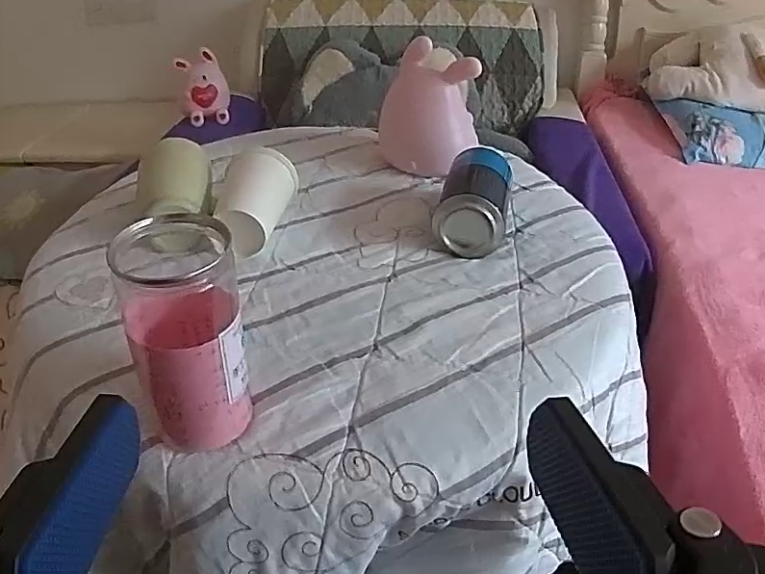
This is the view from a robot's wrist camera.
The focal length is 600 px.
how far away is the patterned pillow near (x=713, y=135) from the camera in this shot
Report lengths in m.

Looks like 1.023 m.

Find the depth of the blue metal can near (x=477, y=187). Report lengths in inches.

19.8 in.

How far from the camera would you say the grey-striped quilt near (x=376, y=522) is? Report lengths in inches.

Depth: 13.0 in.

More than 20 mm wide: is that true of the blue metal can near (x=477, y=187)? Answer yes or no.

yes

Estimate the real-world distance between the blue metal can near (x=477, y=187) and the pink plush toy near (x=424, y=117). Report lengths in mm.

About 154 mm apart.

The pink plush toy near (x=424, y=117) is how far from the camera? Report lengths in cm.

62.6 cm, roughly.

